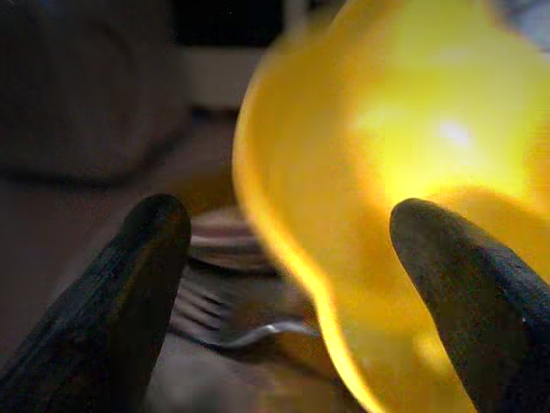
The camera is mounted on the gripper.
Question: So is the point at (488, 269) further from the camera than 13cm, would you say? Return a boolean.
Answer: False

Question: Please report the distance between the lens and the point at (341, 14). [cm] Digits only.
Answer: 12.6

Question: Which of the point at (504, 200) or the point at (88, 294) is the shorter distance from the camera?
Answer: point at (88, 294)

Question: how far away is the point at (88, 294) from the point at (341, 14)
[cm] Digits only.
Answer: 12.0

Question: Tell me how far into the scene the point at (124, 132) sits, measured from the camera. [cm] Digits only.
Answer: 20.4

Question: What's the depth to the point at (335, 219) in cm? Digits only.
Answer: 12.3

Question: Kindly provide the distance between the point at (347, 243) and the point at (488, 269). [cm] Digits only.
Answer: 5.1

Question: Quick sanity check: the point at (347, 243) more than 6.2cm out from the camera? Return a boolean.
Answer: True

